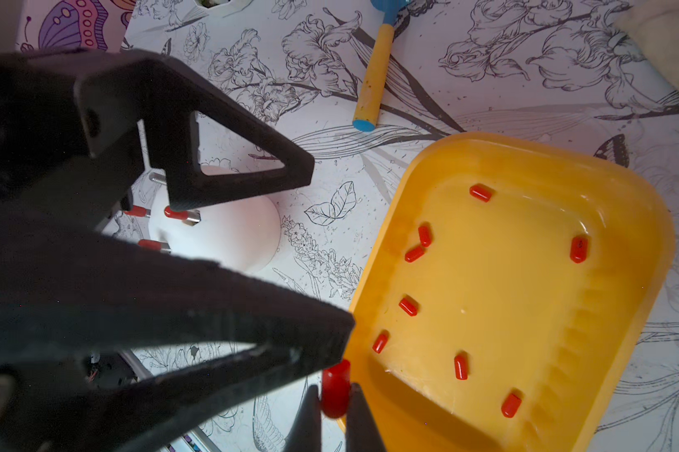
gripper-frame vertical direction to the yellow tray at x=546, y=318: down
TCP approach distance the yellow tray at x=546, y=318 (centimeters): 12
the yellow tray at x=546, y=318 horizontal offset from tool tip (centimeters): right: 18
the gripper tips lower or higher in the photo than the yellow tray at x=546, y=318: lower
